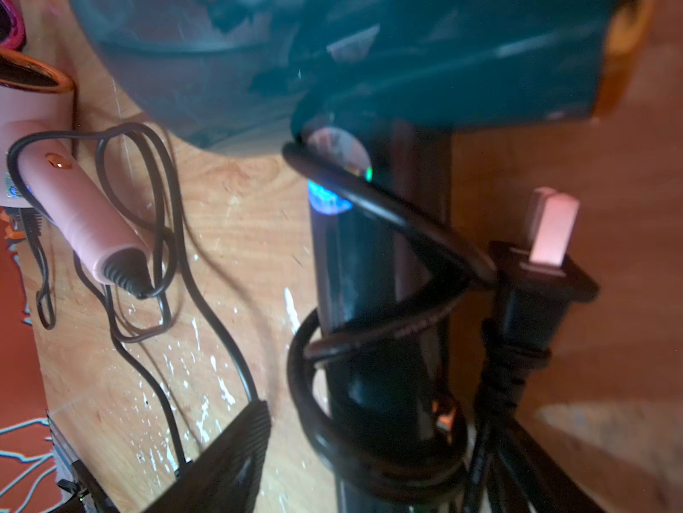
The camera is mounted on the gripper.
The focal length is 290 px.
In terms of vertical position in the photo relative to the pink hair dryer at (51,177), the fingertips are further down.
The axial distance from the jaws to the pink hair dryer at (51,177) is 14.3 centimeters.
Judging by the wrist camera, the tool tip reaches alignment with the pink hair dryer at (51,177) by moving up.
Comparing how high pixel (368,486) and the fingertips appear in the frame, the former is lower.
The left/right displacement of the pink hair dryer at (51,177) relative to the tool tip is 23.6 centimeters to the left.
